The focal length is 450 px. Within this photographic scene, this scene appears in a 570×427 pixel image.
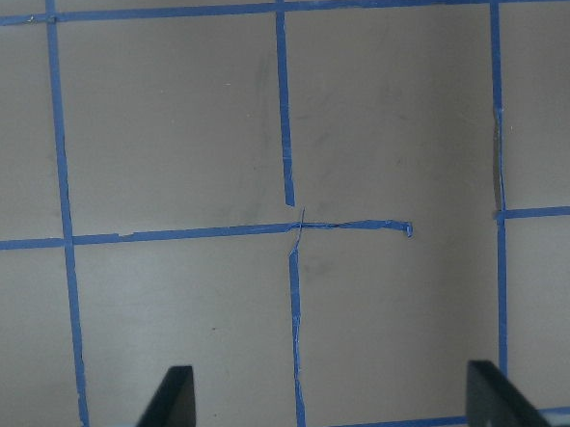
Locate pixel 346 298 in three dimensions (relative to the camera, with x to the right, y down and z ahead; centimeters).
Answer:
(7.0, 9.6, 50.7)

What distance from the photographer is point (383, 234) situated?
50.2 centimetres

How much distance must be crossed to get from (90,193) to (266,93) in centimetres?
22.0

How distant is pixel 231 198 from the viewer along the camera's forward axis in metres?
0.495

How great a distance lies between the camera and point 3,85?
480 mm

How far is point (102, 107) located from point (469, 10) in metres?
0.412

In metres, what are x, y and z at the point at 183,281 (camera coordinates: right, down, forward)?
(-0.113, 0.076, 0.501)

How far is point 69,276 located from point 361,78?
0.387 meters

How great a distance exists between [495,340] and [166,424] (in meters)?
0.494

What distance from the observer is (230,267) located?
19.72 inches

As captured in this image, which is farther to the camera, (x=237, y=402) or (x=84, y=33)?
(x=237, y=402)

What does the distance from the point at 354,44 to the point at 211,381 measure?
0.407m

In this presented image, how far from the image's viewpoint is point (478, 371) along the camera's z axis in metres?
0.136

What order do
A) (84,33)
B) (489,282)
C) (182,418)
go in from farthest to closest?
(489,282) → (84,33) → (182,418)

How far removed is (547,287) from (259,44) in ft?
1.399

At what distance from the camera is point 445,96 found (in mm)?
492

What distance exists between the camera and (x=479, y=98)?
493 mm

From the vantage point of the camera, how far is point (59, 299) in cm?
49.9

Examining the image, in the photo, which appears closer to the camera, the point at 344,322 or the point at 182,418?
the point at 182,418

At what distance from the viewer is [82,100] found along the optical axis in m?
0.483

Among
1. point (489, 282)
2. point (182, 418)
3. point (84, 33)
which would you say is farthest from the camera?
point (489, 282)

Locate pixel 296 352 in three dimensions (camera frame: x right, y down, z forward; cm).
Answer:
(1.3, 15.8, 51.0)
